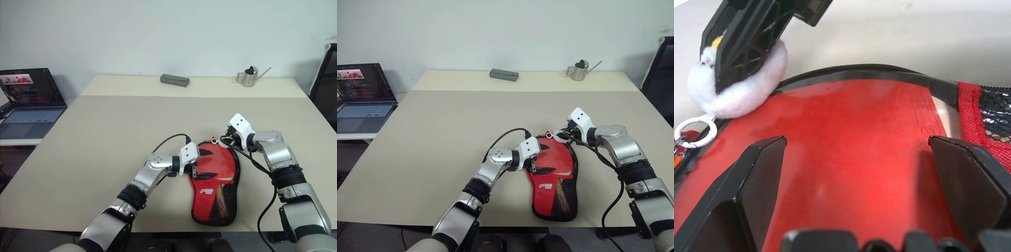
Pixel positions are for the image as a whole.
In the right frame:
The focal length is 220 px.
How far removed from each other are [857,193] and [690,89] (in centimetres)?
11.4

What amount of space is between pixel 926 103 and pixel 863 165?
2.26 inches

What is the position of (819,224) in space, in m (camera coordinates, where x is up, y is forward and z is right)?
(-0.043, 0.094, -0.010)

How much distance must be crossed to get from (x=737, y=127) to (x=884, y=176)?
0.331 ft

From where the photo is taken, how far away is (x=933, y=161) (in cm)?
10.3

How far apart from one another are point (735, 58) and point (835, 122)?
2.61 inches

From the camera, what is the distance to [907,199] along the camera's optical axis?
0.306 ft

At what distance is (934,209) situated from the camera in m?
0.090

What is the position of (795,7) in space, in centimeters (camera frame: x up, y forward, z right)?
(7.2, 13.0, -2.8)

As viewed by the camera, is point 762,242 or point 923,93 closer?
point 762,242

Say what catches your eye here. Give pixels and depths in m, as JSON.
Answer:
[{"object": "paddle", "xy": [852, 151], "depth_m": 0.115}]

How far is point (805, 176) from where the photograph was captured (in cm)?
11.0

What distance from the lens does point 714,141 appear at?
0.137 meters

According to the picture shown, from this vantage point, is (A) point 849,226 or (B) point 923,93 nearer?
(A) point 849,226

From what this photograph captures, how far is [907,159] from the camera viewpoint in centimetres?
10.7

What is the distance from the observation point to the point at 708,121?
140 mm

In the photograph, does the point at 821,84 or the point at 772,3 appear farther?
the point at 821,84

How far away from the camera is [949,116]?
123mm
